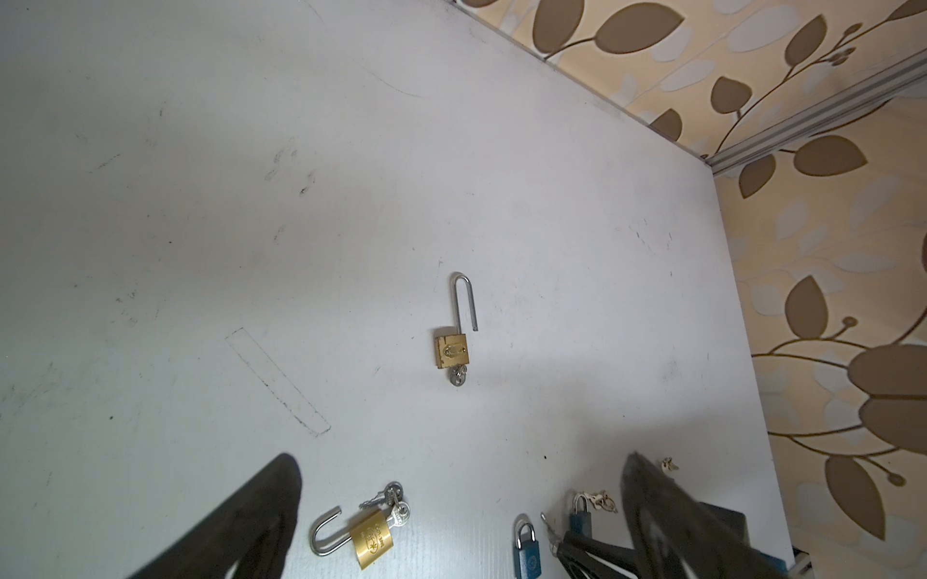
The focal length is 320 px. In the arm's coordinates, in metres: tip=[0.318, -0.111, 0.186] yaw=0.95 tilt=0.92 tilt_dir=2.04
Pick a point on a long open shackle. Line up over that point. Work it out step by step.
Long open shackle: at (457, 301)
Going straight down, the gripper lands at: (335, 432)
Gap right in the image: about 0.097 m
Gap up in the image: about 0.104 m
Image right, in the arm's axes = (cos(yaw), sin(yaw)) = (cos(0.95), sin(0.95)) = (0.582, 0.813)
Image up, in the arm's axes = (-sin(yaw), cos(yaw)) = (-0.813, 0.582)
Move = gap right * image right + gap up * image up = 0.097 * (0.582, 0.813) + 0.104 * (-0.813, 0.582) = (-0.028, 0.139) m
Goal = tip + move = (0.318, -0.111) + (-0.028, 0.139) = (0.290, 0.028) m
Distance to move = sqrt((-0.028)^2 + 0.139^2) = 0.142 m
Lined up before moving (within 0.02 m)? 0.142 >= 0.02, so no
